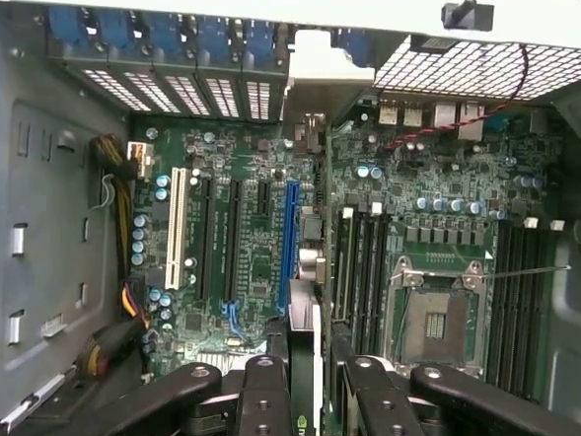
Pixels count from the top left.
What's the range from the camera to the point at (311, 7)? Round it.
I'd say 14 centimetres.
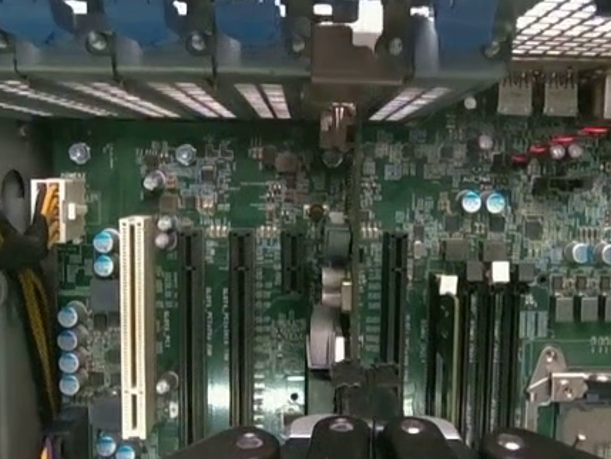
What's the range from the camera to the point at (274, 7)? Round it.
I'd say 10 centimetres.
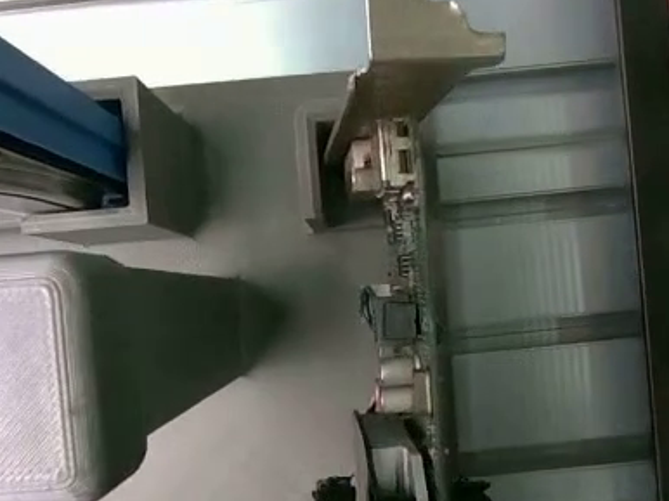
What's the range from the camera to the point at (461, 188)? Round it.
I'd say 22 centimetres.
